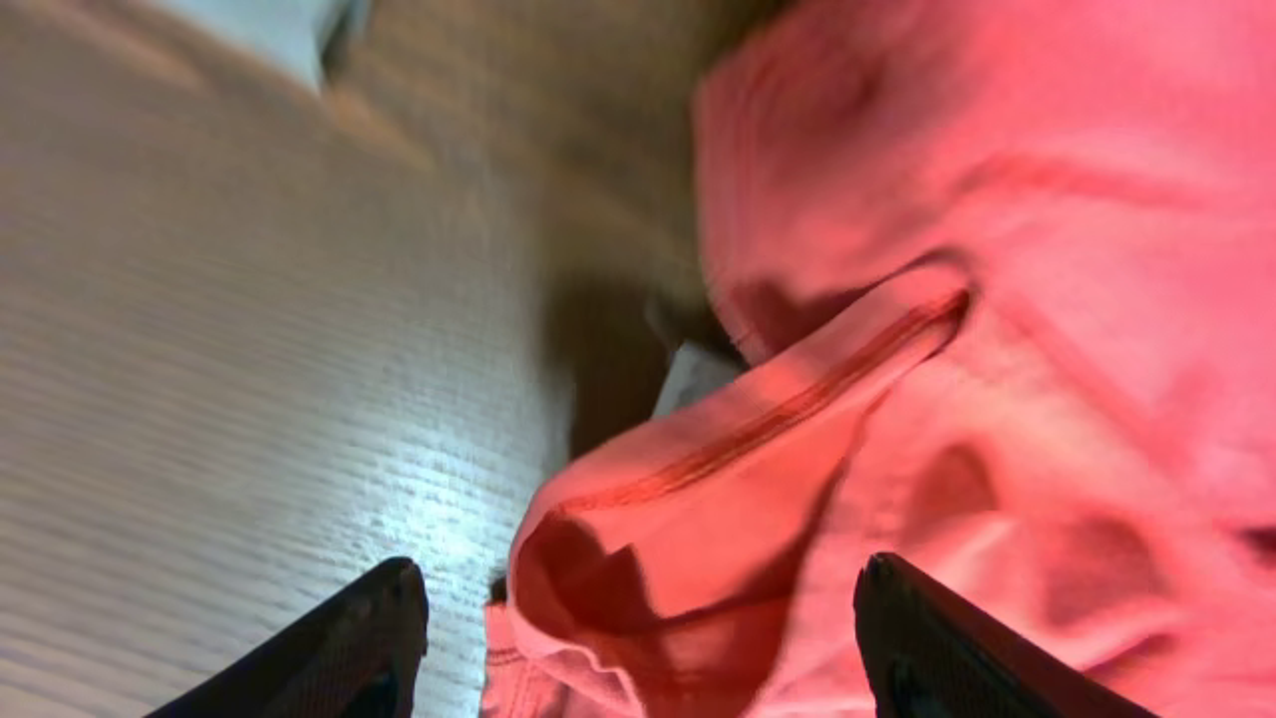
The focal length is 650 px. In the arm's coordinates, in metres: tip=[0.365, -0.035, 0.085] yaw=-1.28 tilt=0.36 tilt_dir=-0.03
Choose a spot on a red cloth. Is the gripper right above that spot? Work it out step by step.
Red cloth: at (989, 160)
Going straight down, the gripper lands at: (609, 476)
Offset right in the picture: about 0.104 m
Offset up in the picture: about 0.079 m
Picture right, in the arm's axes = (cos(yaw), sin(yaw)) = (cos(-1.28), sin(-1.28)) = (0.287, -0.958)
Picture up, in the arm's axes = (-sin(yaw), cos(yaw)) = (0.958, 0.287)
Move = offset right * picture right + offset up * picture up = 0.104 * (0.287, -0.958) + 0.079 * (0.958, 0.287) = (0.106, -0.077) m
Goal = tip + move = (0.365, -0.035) + (0.106, -0.077) = (0.471, -0.112) m
Distance to move = sqrt(0.106^2 + (-0.077)^2) = 0.131 m
Lined up (within 0.02 m)? 0.131 >= 0.02, so no
